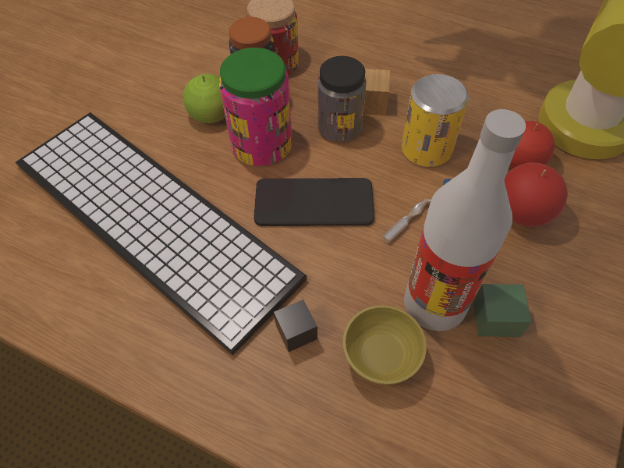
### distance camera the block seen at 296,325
approx. 617 millimeters

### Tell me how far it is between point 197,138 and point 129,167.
approx. 110 millimeters

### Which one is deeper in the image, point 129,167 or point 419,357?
point 129,167

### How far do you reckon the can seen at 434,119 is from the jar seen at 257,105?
approx. 225 millimeters

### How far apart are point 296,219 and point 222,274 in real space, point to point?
approx. 124 millimeters

